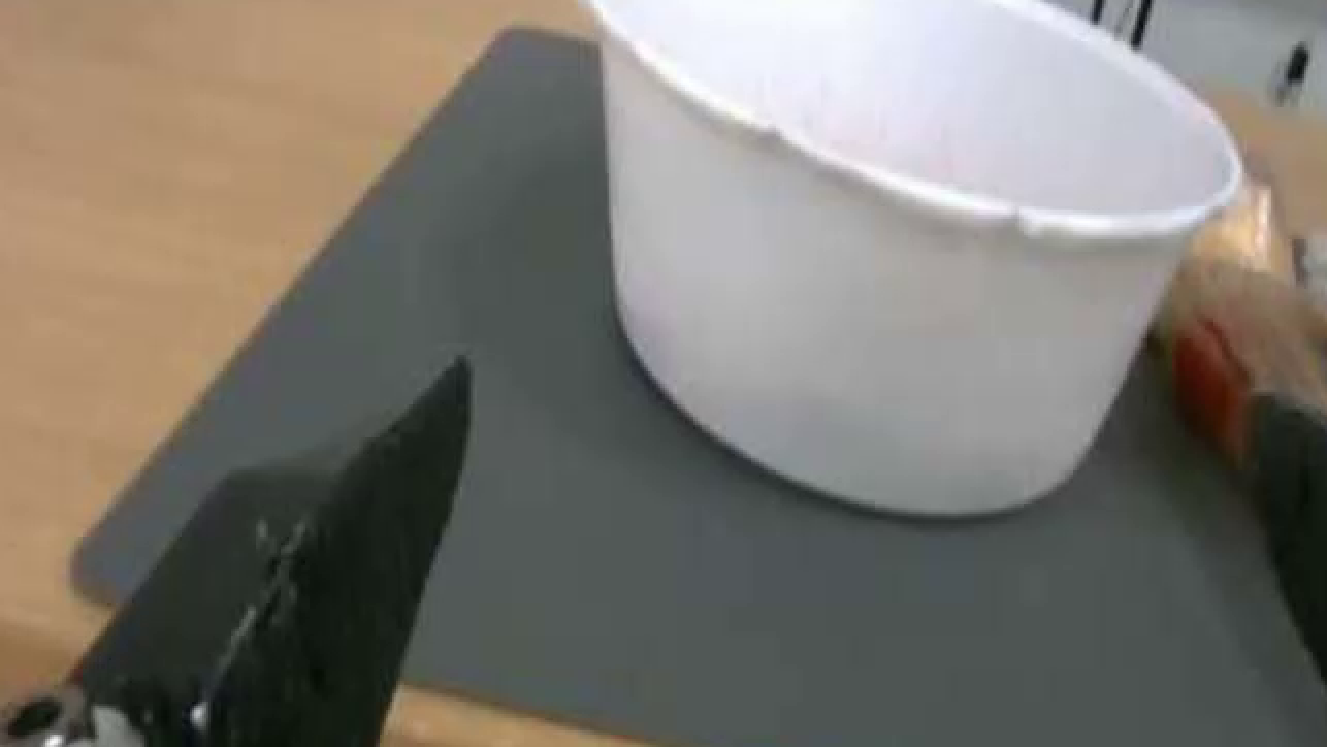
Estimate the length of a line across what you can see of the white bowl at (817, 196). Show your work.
Actual span ~ 17.6 cm
Opposite edges: (605, 102), (1139, 339)
Span in pixels = sqrt((1139 - 605)**2 + (339 - 102)**2) = 584 px
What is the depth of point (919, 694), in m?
0.273
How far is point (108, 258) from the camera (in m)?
0.336
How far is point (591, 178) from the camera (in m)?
0.447
